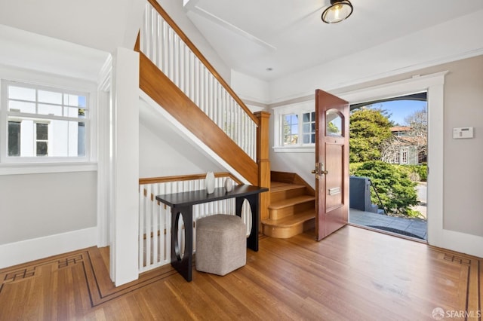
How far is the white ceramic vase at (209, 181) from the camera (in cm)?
238.9
